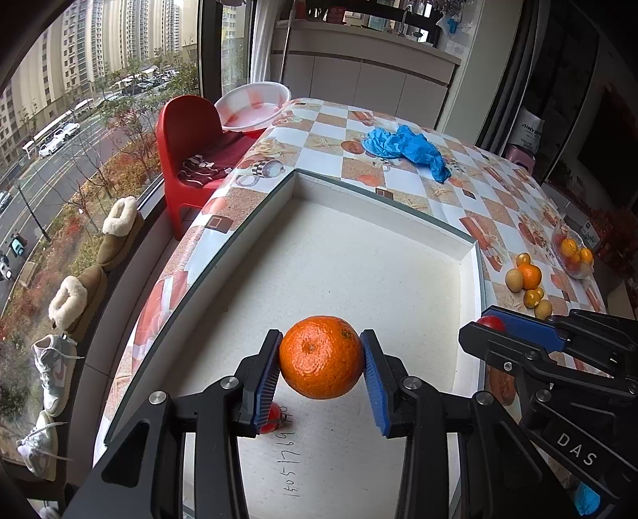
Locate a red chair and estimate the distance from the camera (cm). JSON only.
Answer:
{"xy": [180, 136], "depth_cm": 63.0}

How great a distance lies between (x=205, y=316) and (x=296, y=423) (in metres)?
0.101

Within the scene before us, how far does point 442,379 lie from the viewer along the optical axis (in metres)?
0.165

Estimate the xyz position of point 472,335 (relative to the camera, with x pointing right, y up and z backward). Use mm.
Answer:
(82, -34, -113)

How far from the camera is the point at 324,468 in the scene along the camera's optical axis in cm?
11.9

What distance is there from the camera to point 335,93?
1.270m

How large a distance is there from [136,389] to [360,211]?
0.251 metres

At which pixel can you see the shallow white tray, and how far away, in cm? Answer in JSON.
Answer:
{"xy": [473, 280], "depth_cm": 20.3}

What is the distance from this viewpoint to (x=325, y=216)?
253 millimetres

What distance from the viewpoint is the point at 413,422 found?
0.202ft

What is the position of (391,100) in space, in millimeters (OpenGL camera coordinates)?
(446, 1109, -1253)

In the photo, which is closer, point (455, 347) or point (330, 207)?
point (455, 347)

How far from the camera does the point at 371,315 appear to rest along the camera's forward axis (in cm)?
19.1

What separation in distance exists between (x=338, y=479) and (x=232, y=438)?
4.24 inches

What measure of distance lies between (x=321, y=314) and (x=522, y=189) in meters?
0.634

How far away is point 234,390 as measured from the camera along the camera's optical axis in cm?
7.4

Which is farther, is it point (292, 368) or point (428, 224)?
point (428, 224)

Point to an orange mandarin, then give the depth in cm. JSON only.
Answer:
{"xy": [321, 356], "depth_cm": 9.4}

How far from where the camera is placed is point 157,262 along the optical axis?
80.7 centimetres

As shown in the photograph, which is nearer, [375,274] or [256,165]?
[375,274]
